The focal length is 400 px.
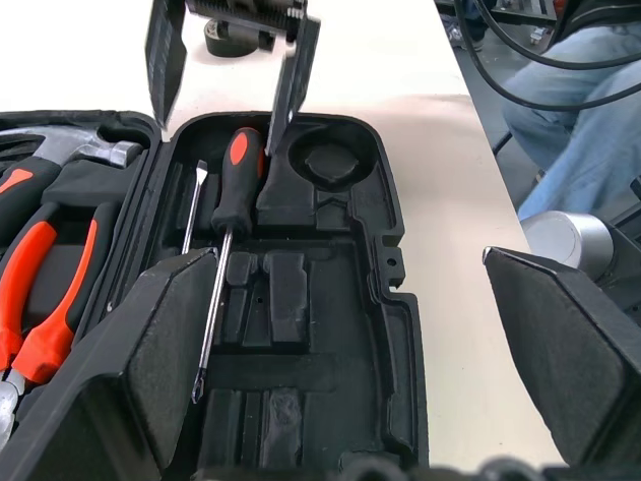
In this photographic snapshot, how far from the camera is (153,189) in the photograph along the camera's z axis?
0.766 ft

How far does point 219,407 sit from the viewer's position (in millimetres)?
173

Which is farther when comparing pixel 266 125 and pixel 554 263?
pixel 266 125

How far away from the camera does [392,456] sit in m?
0.164

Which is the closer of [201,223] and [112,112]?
[201,223]

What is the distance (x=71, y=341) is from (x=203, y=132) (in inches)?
6.02

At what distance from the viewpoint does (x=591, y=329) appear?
0.212 feet

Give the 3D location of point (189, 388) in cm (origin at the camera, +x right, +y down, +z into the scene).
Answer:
(-2.7, 3.0, 8.2)

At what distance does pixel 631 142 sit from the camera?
644 millimetres

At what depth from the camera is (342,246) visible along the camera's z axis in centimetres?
23.3

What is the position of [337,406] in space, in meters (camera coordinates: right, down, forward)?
(0.008, 0.075, 0.182)

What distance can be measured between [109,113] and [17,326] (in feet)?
0.505

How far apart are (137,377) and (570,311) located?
2.85 inches

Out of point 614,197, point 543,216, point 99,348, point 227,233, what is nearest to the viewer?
point 99,348

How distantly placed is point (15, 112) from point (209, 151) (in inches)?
5.34

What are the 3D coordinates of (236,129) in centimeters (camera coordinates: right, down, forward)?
(-5.8, -7.7, 27.9)

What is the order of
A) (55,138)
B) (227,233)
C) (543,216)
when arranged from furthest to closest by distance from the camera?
(543,216) > (55,138) > (227,233)

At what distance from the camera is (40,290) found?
7.89 inches

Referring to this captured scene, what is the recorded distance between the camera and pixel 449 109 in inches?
13.23

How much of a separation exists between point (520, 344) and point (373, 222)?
0.472 ft

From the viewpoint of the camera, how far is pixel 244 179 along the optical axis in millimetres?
243

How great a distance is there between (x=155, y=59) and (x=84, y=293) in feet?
0.442
